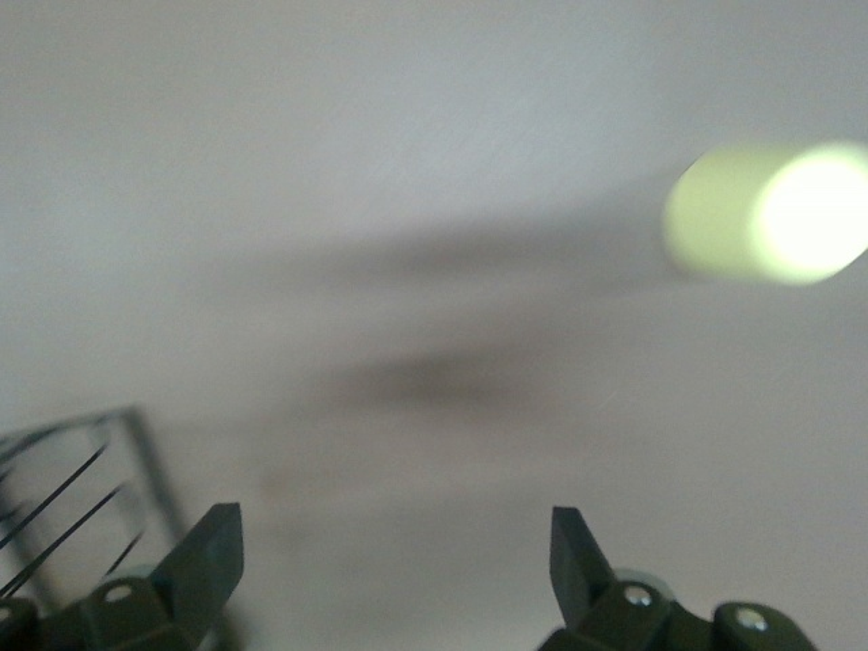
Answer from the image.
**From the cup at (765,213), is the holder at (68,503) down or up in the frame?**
down

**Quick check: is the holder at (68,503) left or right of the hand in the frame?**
left

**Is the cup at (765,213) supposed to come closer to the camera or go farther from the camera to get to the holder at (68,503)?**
farther

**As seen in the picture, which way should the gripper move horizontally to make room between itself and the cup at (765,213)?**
left

